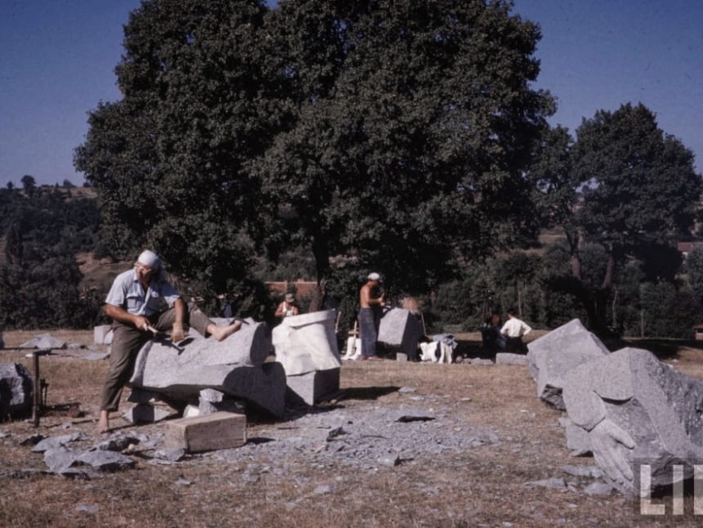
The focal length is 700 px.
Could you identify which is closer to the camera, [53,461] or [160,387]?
[53,461]

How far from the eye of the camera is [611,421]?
562cm

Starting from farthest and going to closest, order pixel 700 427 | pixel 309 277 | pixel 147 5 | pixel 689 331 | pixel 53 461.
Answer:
pixel 309 277 > pixel 689 331 > pixel 147 5 > pixel 53 461 > pixel 700 427

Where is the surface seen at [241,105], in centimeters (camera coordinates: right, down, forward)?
(-272, -392, 1730)

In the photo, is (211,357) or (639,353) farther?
(211,357)

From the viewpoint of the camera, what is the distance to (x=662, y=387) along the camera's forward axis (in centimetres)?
525

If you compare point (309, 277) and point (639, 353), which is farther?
point (309, 277)

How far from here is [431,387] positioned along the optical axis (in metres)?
11.0

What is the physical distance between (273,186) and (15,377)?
28.8 ft

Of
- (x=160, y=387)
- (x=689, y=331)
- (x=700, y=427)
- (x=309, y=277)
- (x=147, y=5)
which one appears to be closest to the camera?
(x=700, y=427)

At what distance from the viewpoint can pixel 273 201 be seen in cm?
1829

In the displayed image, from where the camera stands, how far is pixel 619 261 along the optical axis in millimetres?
46106

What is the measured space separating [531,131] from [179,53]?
9439mm

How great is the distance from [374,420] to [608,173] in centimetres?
3567

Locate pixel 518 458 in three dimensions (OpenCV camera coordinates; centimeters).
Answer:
(158, 185, 665)

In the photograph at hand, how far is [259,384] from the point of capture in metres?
8.33

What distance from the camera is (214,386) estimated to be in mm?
7822

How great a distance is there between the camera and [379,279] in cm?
1628

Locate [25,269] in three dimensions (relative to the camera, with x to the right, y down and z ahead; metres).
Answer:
(-21.04, 0.34, 45.39)

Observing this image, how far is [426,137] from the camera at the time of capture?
53.5 ft

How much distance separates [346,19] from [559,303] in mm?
14924

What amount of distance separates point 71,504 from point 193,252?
13300 mm

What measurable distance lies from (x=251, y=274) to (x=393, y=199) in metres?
8.57
